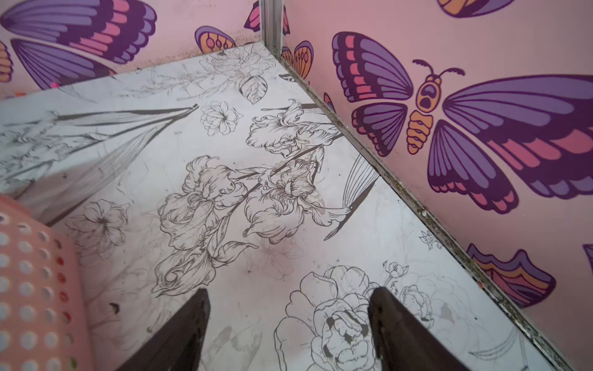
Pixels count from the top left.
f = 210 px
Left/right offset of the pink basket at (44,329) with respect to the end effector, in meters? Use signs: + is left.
+0.15
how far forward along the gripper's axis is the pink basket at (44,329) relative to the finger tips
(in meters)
0.01
